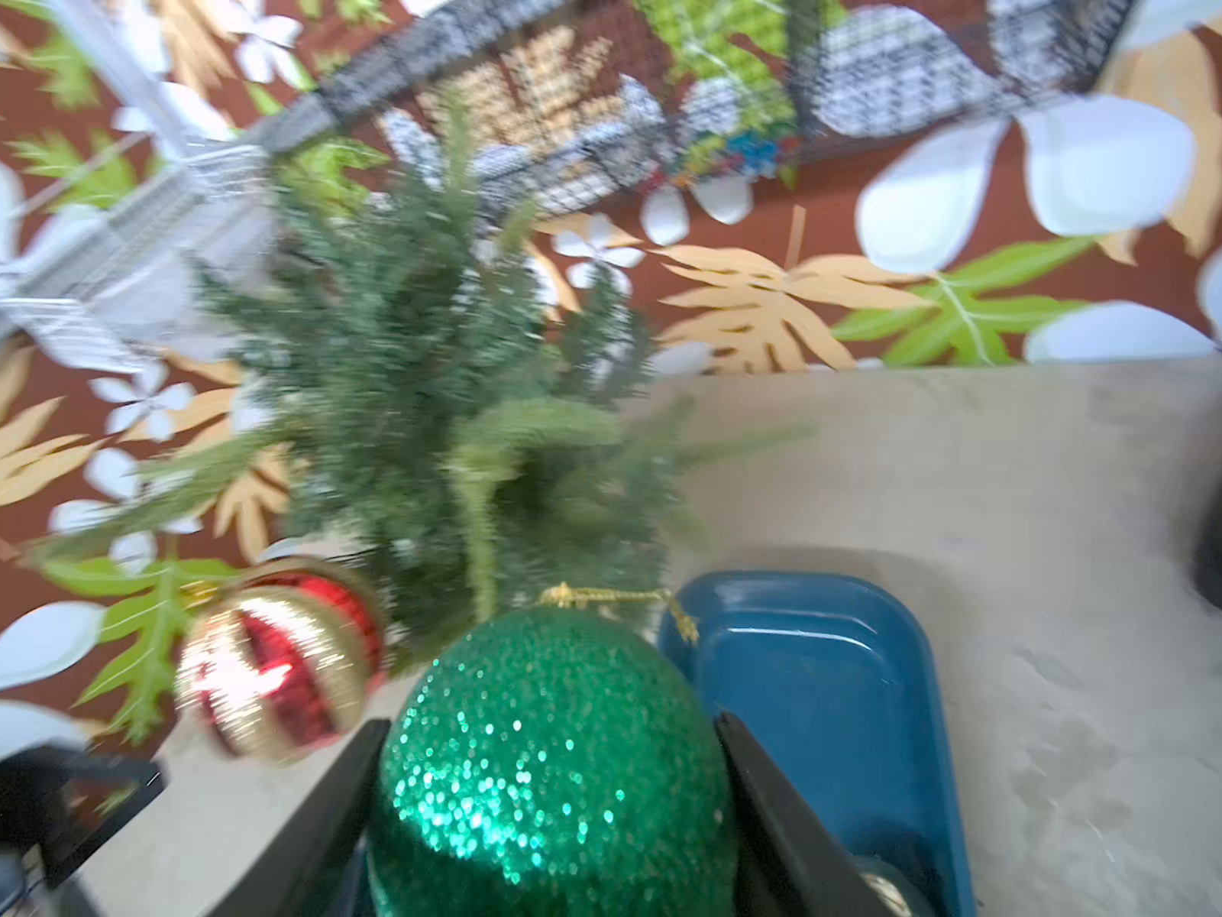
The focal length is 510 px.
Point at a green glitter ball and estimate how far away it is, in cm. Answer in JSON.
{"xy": [554, 797], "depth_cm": 6.5}
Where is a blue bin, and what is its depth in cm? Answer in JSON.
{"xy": [814, 660], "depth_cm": 37.9}
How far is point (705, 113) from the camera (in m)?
0.420
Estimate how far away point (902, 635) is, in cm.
33.0
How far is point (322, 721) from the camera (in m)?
0.190
